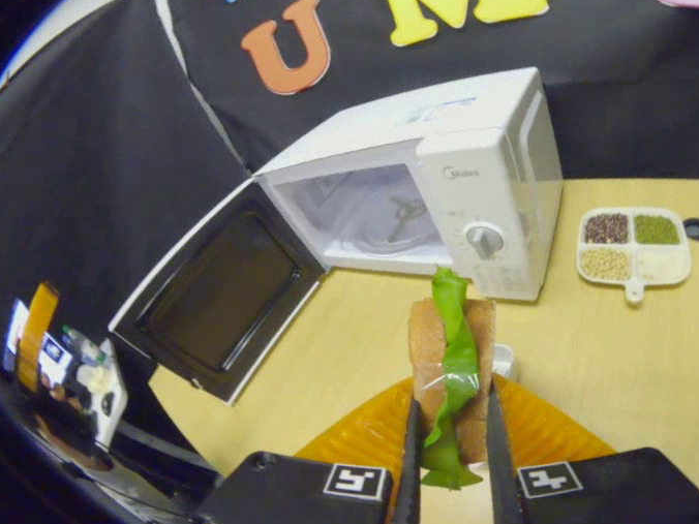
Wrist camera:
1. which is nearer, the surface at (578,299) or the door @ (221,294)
The surface at (578,299), it seems.
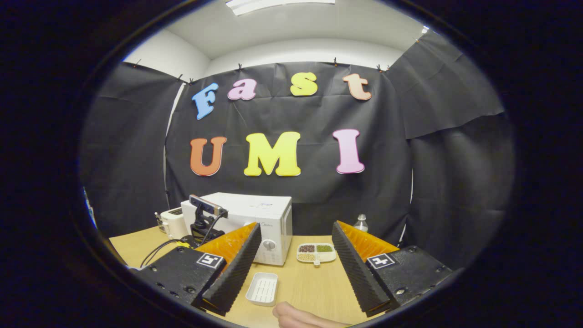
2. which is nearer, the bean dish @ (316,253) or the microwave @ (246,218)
The microwave, it seems.
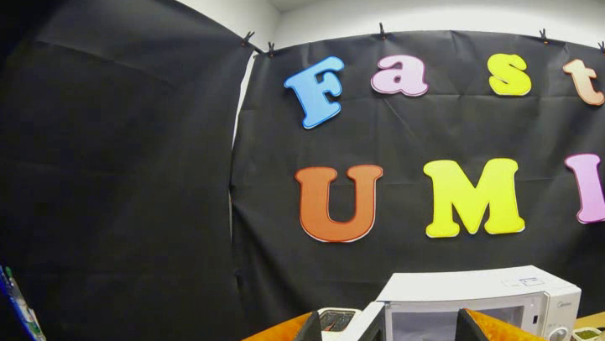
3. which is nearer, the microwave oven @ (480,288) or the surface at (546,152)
The microwave oven @ (480,288), it seems.
